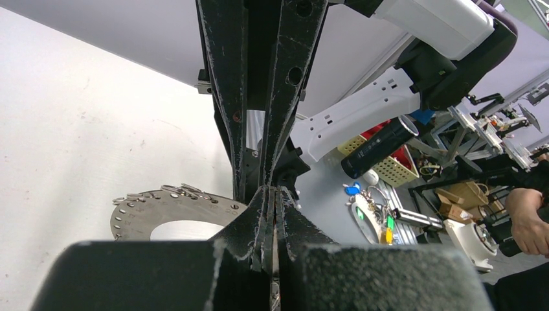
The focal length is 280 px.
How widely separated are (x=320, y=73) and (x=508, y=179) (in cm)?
319.0

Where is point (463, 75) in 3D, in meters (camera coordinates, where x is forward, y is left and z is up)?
(0.364, -0.243, 0.108)

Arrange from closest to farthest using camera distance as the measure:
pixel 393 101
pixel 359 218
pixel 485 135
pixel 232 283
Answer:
pixel 232 283 → pixel 393 101 → pixel 359 218 → pixel 485 135

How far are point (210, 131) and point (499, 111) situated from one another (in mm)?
3289

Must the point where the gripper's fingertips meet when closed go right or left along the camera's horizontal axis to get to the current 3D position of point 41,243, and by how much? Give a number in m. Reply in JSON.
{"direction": "left", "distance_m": 0.265}

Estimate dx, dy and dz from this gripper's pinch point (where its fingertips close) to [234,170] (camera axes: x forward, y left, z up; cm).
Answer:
(1.7, 2.4, 1.1)

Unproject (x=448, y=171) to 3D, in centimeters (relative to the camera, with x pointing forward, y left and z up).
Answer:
(307.7, -188.6, -14.7)

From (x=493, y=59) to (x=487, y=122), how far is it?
121.16 inches

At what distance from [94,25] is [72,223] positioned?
391 mm

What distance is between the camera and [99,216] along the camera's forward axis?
362 millimetres

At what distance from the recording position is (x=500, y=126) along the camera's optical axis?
2.970 metres

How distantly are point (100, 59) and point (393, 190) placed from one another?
848 millimetres

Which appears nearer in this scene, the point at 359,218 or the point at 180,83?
the point at 180,83

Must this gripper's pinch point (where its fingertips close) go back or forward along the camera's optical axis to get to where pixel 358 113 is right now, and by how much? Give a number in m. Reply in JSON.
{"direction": "forward", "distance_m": 0.275}

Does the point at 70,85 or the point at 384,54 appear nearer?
the point at 70,85

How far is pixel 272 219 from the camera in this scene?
0.098 metres

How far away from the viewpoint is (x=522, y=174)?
2832 millimetres

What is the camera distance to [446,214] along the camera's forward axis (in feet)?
9.786

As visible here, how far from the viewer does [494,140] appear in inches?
112.02

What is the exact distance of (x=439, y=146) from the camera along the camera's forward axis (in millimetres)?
3431

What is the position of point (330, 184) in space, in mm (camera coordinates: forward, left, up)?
(710, -132, -68)

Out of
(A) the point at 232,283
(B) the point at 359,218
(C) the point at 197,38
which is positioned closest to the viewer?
(A) the point at 232,283

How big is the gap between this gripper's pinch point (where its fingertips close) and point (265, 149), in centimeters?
2.7

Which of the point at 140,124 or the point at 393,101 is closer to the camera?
the point at 393,101

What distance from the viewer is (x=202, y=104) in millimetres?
610

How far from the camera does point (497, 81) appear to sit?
269.4 cm

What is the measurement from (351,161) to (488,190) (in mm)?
3177
